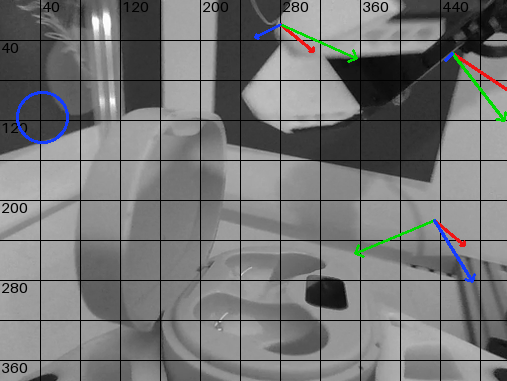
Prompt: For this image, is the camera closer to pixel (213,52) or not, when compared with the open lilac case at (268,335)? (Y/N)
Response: N

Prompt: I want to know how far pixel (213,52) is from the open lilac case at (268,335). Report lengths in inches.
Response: about 27.8 in

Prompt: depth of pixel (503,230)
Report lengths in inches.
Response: about 25.3 in

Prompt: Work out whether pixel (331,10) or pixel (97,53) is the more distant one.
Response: pixel (97,53)

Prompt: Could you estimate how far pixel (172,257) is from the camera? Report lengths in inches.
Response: about 3.5 in

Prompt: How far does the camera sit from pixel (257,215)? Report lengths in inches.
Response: about 31.7 in

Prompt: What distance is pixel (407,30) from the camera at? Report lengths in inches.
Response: about 5.4 in

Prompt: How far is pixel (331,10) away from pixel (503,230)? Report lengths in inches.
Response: about 26.1 in

